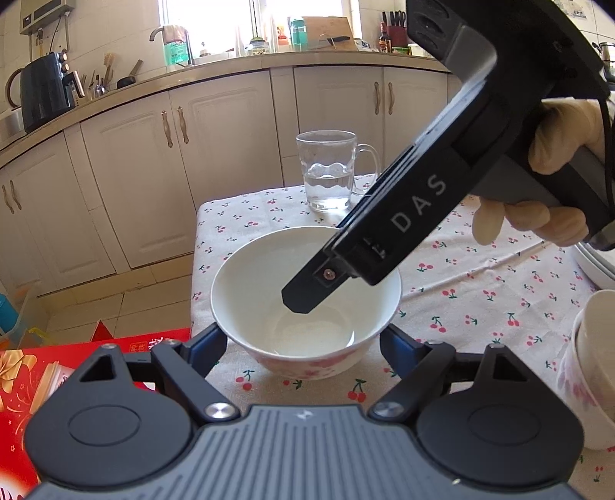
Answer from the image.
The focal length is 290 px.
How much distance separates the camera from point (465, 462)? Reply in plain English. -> The camera is 36 millimetres from point (465, 462).
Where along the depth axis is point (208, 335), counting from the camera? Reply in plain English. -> Estimated at 124 millimetres.
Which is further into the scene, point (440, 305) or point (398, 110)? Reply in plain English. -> Point (398, 110), it's more distant.
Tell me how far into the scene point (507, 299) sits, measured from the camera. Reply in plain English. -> Roughly 215 millimetres.
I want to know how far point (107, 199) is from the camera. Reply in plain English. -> I'd estimate 923 millimetres.
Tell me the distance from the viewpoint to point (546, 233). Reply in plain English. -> Roughly 98 millimetres from the viewpoint.
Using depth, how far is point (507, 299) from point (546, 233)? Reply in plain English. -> It comes to 147 millimetres.
